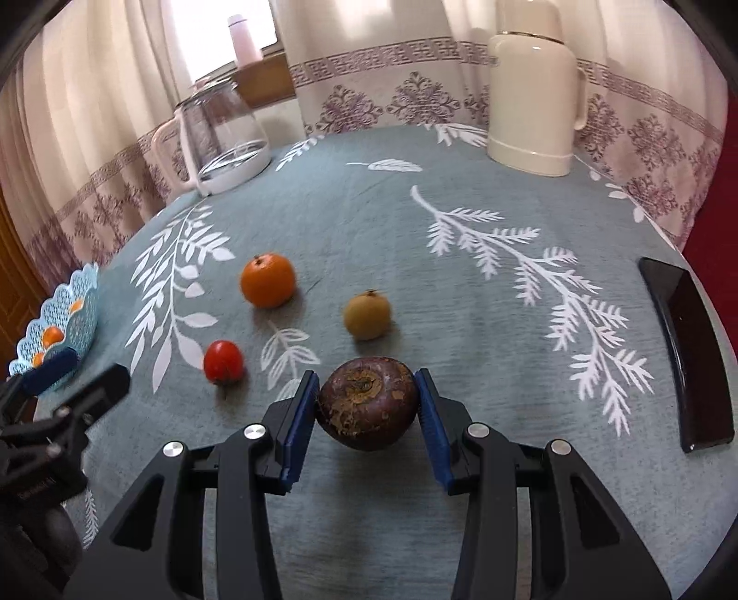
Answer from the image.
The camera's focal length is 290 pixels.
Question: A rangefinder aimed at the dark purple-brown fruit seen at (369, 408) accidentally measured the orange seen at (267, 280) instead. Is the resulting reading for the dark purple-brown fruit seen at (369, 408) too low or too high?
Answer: too high

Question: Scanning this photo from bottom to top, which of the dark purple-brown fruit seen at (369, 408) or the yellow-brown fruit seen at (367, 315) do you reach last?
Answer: the yellow-brown fruit

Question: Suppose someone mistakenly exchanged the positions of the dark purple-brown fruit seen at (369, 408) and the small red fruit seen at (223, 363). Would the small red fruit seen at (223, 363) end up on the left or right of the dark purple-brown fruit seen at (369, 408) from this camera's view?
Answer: right

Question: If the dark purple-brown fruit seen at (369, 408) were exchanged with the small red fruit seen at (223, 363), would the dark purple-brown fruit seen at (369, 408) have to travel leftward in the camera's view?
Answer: yes

